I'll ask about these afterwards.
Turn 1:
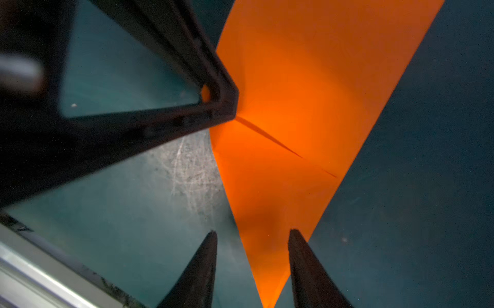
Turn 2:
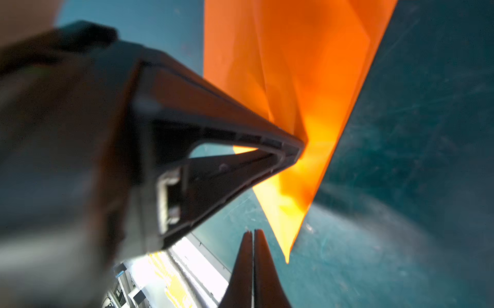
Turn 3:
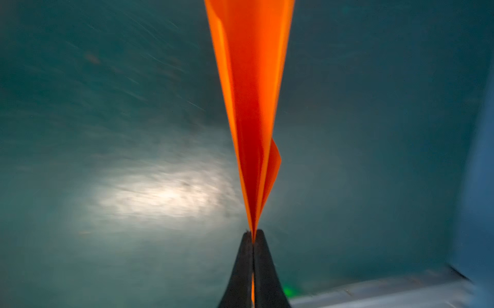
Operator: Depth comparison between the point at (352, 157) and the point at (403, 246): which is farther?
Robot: point at (403, 246)
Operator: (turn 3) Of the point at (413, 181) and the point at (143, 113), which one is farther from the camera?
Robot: point at (413, 181)
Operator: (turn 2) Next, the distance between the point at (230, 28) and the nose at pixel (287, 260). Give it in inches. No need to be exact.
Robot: 6
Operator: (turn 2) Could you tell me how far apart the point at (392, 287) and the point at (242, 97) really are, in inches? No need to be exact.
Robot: 5
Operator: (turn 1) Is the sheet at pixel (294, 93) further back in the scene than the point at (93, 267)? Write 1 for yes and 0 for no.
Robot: 0
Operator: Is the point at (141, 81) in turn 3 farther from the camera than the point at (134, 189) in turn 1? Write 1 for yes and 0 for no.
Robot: 1
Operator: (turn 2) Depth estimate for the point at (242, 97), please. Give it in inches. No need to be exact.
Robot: 4
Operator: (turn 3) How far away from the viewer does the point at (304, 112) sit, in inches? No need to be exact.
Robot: 8
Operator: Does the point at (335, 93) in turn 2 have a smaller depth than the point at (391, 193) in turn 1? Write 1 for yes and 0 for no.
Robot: 1
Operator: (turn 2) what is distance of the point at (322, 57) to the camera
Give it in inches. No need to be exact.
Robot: 3
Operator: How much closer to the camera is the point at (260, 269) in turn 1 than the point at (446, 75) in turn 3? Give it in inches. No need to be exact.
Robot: 4
